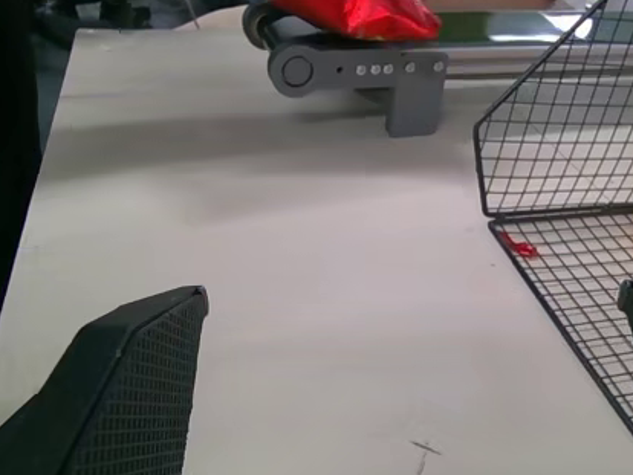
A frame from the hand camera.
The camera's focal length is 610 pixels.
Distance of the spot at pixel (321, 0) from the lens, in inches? I'd estimate 16.3 inches.
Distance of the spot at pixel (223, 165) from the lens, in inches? I'd estimate 17.4 inches.
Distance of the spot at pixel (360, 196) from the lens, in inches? I'd estimate 16.4 inches.
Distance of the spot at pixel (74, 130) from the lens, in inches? I'd estimate 18.7 inches.
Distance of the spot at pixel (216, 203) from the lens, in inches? I'd estimate 15.7 inches.
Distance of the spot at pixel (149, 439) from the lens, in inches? I'd estimate 3.0 inches.
